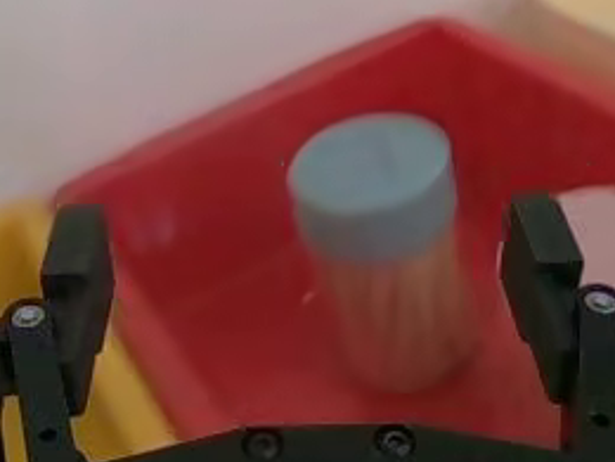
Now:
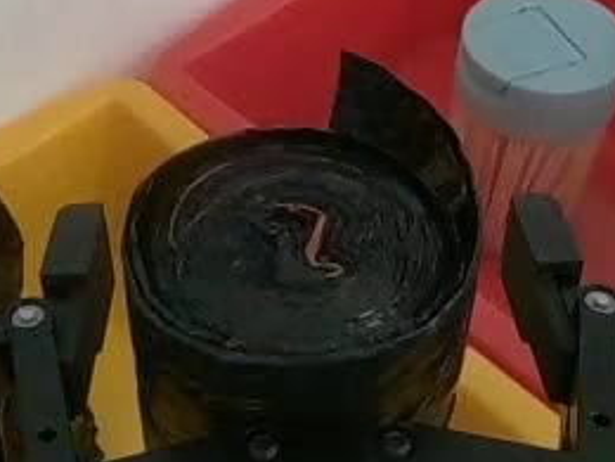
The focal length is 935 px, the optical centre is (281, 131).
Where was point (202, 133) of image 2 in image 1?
hidden
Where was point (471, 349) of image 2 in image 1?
hidden
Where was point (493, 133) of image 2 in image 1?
[318, 260]
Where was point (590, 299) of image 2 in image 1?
on the gripper
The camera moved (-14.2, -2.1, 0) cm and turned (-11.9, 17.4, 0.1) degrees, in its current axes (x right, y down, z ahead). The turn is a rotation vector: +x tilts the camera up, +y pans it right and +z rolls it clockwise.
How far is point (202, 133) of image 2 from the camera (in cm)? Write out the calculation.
In image 1: hidden, so can't triangulate
Depth ≈ 28.0 cm
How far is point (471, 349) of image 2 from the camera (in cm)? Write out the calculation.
In image 1: hidden, so can't triangulate
Depth ≈ 22.0 cm
